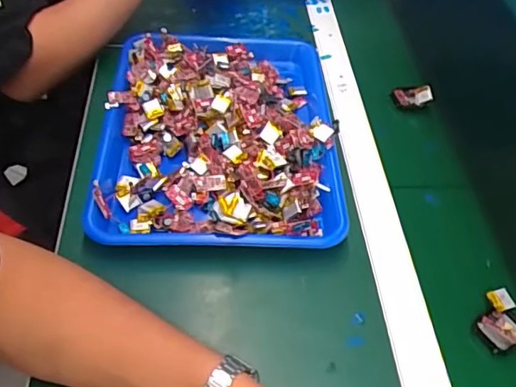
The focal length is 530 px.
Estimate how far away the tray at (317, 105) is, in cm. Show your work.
Edges: (84, 200), (346, 202)
Real size ≈ 29.3 cm
Size in pixels = √((346 − 84)² + (202 − 200)²) = 262 px
Distance = focal length × real size / size in pixels = 530 × 29.3 / 262 = 59.3 cm
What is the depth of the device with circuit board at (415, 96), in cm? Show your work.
Edges: (392, 98), (433, 94)
Real size ≈ 5.3 cm
Size in pixels = √((433 − 392)² + (98 − 94)²) = 41 px
Distance = focal length × real size / size in pixels = 530 × 5.3 / 41 = 68.5 cm
